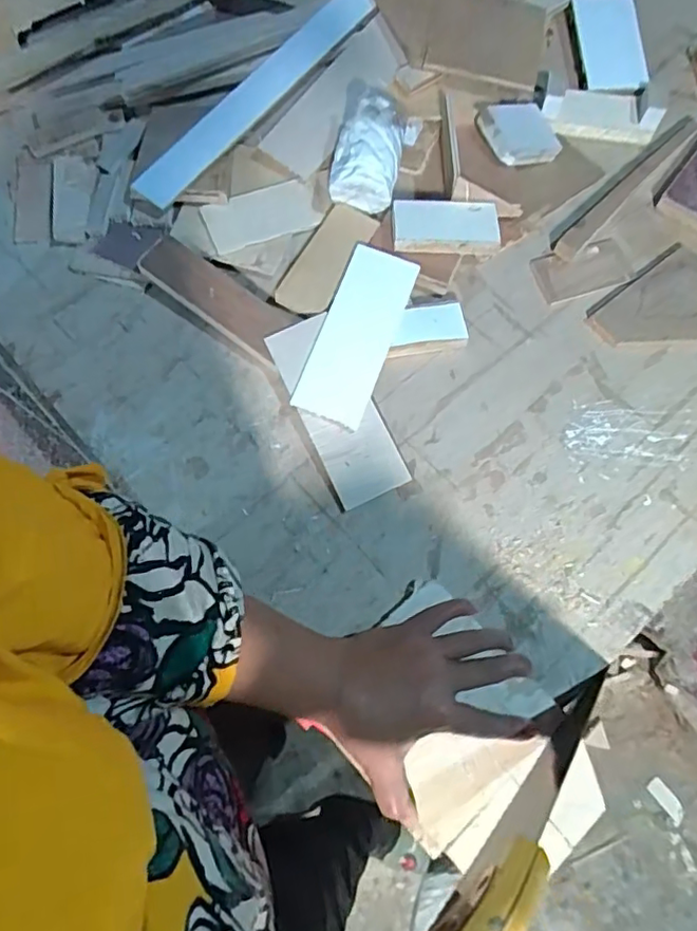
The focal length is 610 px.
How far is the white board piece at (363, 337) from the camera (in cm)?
56.2
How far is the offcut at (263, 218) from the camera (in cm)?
62.7
